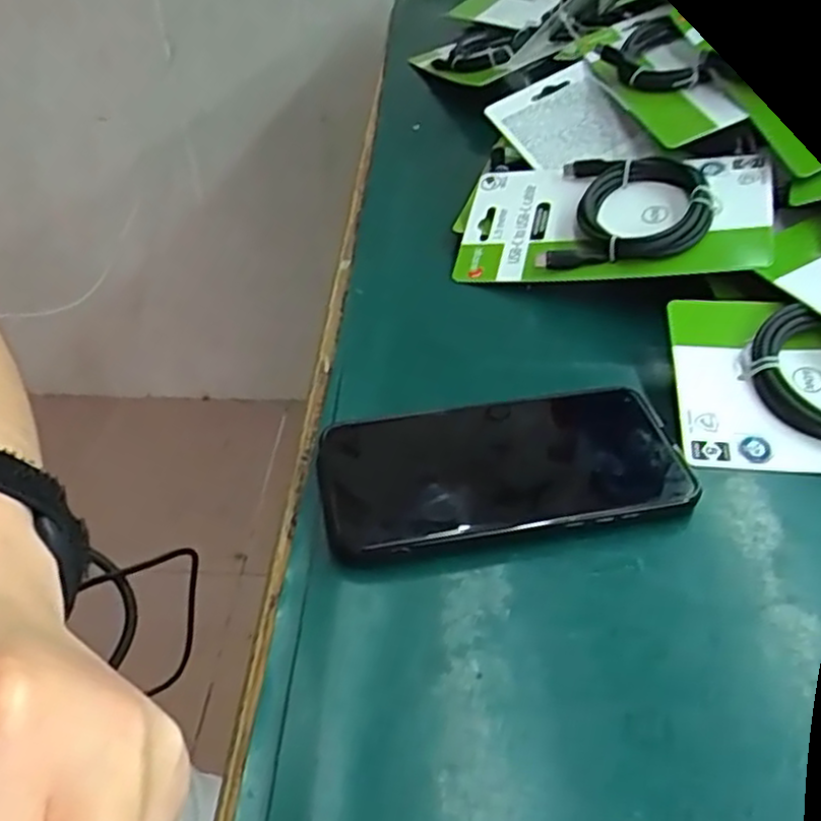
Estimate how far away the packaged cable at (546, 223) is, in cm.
46.2
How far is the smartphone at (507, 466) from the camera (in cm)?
34.2
